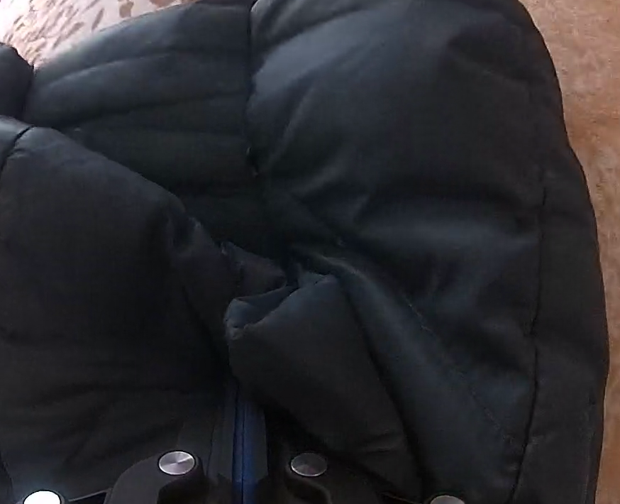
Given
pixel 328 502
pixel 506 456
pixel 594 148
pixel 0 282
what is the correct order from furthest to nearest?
pixel 594 148 > pixel 0 282 > pixel 506 456 > pixel 328 502

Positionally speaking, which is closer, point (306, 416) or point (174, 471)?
point (174, 471)

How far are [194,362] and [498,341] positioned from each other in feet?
0.260

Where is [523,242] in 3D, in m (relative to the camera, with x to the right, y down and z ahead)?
(0.052, -0.003, 0.097)

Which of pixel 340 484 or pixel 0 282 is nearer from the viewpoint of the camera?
pixel 340 484

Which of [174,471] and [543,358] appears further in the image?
[543,358]

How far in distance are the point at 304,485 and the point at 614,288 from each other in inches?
5.20

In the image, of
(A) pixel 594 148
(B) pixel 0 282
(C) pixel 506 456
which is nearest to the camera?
(C) pixel 506 456

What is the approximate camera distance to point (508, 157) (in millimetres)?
101

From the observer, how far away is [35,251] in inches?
4.32

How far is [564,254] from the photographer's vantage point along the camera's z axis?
98 mm

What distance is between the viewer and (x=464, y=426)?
3.60 inches

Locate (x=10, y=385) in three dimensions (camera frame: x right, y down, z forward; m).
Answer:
(-0.089, 0.039, 0.105)

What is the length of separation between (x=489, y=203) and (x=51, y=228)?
0.117m

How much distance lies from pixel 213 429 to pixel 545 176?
0.337 feet

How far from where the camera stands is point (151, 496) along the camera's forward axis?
0.063 m

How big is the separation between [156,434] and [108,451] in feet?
0.051

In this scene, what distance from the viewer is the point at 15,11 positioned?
64.2 centimetres

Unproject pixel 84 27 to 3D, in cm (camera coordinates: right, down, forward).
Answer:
(-23.2, -24.8, 38.3)

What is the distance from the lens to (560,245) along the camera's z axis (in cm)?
9.8

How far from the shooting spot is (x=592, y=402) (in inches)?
3.50

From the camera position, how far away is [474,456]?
89 millimetres

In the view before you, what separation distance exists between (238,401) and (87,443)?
4.9 cm
